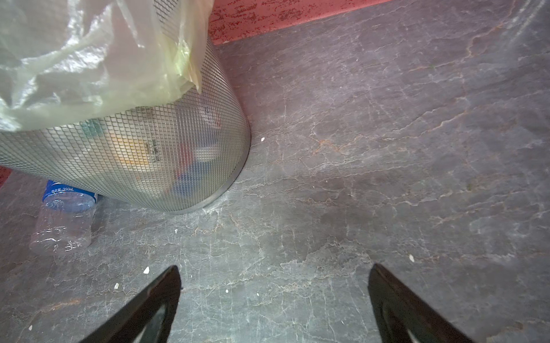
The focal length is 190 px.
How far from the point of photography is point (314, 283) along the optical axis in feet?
0.68

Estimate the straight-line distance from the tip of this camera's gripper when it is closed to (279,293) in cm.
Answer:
14.3

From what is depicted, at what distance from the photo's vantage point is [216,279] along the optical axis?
9.31 inches

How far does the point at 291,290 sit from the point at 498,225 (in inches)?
8.43

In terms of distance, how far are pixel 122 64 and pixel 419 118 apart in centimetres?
31.4

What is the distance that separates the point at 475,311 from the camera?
0.17m

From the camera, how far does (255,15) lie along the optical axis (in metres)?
0.44

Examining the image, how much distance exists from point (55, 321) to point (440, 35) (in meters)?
0.70

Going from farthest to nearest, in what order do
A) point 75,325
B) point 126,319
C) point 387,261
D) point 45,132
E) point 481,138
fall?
point 75,325 → point 481,138 → point 387,261 → point 45,132 → point 126,319

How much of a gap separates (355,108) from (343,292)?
9.00 inches

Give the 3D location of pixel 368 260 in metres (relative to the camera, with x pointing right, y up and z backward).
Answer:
(0.102, -0.093, -0.204)

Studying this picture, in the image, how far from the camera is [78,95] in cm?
9.2

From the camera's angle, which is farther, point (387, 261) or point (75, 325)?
point (75, 325)

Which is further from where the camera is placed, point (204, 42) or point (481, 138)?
point (481, 138)

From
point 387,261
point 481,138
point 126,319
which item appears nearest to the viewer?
point 126,319

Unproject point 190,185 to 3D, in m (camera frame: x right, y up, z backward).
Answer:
(-0.099, -0.021, -0.237)

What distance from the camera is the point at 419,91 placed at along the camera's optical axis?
0.27m

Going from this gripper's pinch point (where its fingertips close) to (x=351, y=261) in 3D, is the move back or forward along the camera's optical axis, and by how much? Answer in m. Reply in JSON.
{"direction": "forward", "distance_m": 0.114}

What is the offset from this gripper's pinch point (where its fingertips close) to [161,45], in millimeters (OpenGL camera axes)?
(-61, 115, -15)

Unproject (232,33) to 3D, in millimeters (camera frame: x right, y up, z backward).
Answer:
(-97, 310, -479)

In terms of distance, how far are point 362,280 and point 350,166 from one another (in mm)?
124

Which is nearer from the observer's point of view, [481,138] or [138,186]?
[138,186]

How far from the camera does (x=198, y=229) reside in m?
0.27

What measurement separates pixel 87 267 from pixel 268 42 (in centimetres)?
50.4

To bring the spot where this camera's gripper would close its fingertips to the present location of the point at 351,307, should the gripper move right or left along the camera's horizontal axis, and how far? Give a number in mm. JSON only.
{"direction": "right", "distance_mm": 80}

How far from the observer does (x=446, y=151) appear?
23.0cm

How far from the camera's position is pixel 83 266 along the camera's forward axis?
29.9 cm
